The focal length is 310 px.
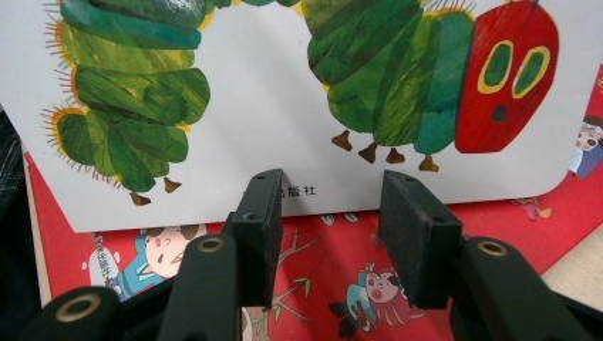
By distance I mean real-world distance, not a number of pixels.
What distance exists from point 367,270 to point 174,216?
0.067m

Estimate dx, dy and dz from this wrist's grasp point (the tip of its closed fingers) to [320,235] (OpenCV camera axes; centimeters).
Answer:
(-0.2, 1.7, 0.1)

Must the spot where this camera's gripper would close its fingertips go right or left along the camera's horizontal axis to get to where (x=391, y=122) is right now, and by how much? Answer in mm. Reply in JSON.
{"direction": "right", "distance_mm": 17}

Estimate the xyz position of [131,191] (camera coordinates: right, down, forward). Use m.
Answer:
(-0.054, 0.007, 0.097)

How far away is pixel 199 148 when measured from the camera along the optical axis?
0.305ft

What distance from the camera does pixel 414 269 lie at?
7.1 cm

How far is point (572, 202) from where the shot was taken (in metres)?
0.109

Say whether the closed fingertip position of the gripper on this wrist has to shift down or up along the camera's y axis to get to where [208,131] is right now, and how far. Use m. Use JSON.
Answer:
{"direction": "up", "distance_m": 0.018}

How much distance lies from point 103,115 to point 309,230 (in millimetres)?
76

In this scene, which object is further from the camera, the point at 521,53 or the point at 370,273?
the point at 370,273

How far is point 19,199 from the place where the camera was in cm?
19.0

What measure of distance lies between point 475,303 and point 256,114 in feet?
0.229

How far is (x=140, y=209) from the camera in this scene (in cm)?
10.0

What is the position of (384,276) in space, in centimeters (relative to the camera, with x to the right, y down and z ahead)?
(2.8, 3.6, 10.4)

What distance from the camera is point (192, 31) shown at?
8.2cm

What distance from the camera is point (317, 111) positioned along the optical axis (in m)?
0.088

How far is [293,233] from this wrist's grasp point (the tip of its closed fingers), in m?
0.020

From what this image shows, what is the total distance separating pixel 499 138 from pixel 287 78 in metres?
0.063

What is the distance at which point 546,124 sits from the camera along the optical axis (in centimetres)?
8.8

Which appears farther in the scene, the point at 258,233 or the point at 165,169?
the point at 165,169

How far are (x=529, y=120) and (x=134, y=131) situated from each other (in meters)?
0.115

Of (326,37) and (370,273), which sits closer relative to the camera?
(326,37)

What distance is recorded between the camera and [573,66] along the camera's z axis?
3.22 inches

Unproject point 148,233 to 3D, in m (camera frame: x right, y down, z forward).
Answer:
(-0.061, 0.025, 0.123)
